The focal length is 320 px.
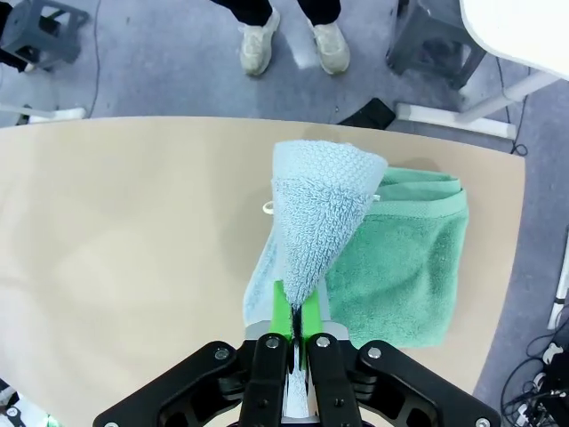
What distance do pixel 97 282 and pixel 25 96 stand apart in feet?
6.436

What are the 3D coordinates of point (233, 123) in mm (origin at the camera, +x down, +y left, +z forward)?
(-109, 59, 346)

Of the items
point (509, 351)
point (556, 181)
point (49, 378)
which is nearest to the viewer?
point (49, 378)

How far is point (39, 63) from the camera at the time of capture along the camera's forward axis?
4.445 ft

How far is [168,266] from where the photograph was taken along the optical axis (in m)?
0.374

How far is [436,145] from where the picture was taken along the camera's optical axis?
0.311 metres

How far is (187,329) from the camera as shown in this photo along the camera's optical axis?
0.379 metres

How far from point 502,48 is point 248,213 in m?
0.372

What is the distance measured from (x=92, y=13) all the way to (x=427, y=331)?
2.065m

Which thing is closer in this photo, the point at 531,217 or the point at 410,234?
the point at 410,234

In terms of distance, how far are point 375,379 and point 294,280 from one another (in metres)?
0.056

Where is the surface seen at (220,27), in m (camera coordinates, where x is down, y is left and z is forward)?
(-0.844, 0.288, 1.209)

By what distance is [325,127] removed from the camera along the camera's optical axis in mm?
330

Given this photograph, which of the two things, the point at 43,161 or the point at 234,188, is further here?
the point at 43,161

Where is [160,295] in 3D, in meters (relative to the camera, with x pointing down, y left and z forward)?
(0.095, 0.159, 0.381)

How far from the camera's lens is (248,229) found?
353mm

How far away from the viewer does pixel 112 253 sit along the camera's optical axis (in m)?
0.388

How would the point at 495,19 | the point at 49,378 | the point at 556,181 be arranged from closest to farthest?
1. the point at 495,19
2. the point at 49,378
3. the point at 556,181

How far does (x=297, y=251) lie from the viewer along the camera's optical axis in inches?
5.39

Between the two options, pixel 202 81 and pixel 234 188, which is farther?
pixel 202 81

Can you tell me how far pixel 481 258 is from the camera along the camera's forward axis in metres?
0.313

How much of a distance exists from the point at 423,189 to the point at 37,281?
1.919ft

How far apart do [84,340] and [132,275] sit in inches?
6.68
